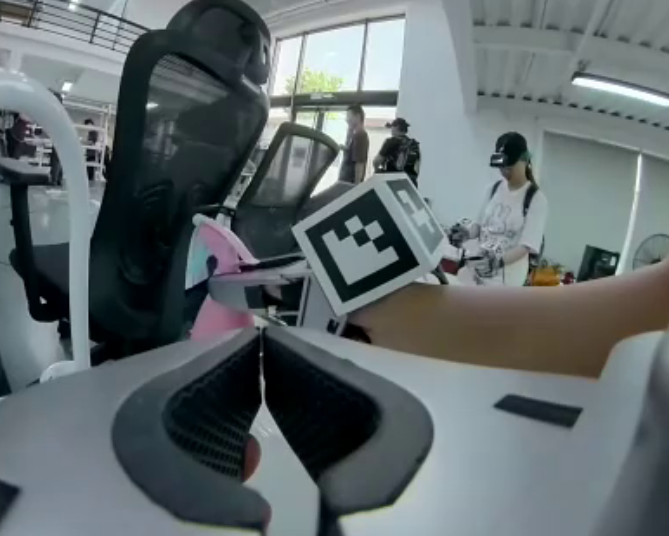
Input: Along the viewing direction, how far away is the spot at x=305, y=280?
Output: 0.175 meters or so.
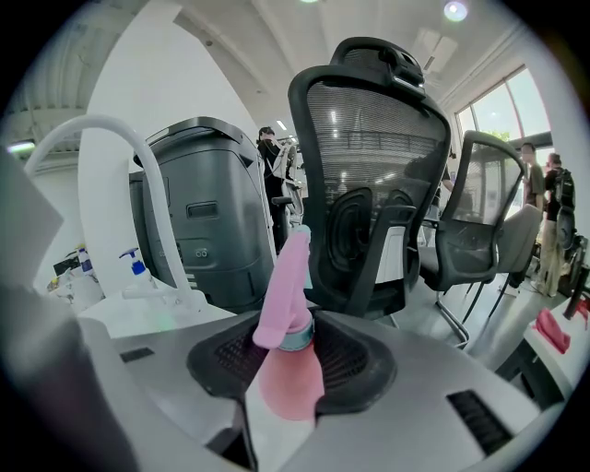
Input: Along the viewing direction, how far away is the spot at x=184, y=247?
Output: 0.444 meters or so.
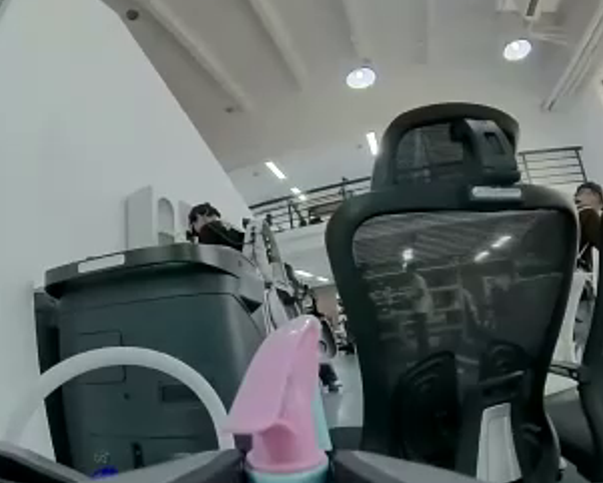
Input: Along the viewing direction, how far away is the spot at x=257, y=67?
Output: 4.893 meters or so.
